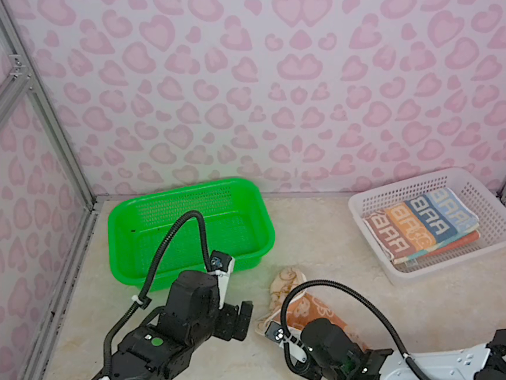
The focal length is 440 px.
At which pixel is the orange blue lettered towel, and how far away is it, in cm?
(437, 221), 109.5 cm
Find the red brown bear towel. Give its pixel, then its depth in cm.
(472, 236), 109.1 cm
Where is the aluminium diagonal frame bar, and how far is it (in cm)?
(19, 87), 89.6 cm
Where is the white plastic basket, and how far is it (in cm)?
(444, 218), 110.1 cm
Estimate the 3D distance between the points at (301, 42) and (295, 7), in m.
0.07
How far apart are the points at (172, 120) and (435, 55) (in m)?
0.63
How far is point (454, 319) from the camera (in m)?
0.98
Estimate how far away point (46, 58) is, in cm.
95.3
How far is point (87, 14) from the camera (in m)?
0.89
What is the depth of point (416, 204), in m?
1.12
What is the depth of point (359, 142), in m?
1.14
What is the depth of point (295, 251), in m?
1.11
